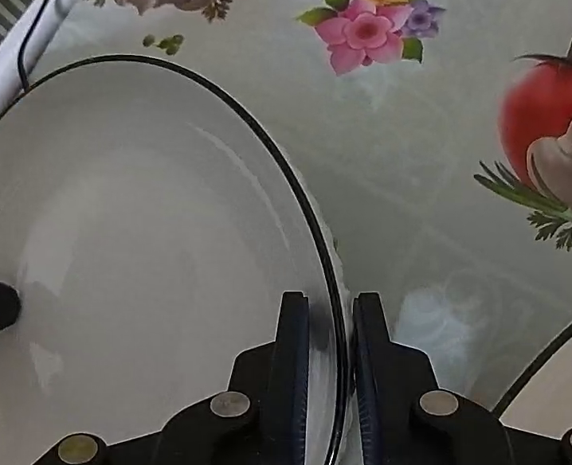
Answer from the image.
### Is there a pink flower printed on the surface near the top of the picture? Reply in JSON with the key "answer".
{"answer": "yes"}

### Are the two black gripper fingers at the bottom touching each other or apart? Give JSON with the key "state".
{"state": "apart"}

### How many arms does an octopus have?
Eight arms

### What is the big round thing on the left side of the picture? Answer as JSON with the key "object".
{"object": "white dish with a dark rim"}

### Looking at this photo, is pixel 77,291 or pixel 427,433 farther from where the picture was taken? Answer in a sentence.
It's pixel 77,291.

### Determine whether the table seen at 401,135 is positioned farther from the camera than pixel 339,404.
Yes.

